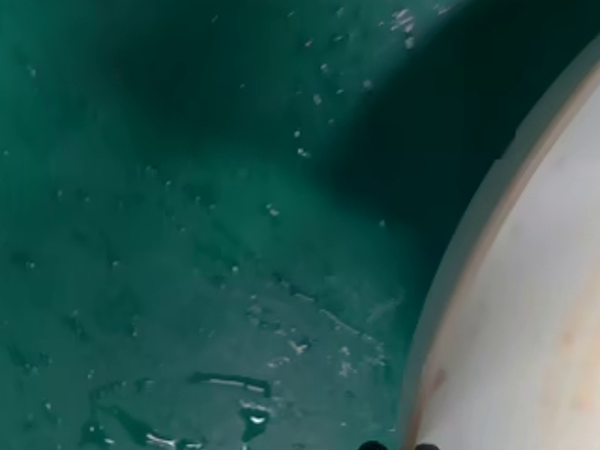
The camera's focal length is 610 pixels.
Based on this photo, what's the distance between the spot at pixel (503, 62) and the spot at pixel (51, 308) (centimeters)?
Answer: 10.5 cm.
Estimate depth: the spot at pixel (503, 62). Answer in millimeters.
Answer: 118 mm.
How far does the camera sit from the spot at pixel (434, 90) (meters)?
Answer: 0.120 m.
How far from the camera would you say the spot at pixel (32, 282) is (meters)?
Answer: 0.133 m.
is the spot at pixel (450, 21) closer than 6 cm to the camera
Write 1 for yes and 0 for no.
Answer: 0
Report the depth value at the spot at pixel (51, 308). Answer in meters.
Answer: 0.135 m.
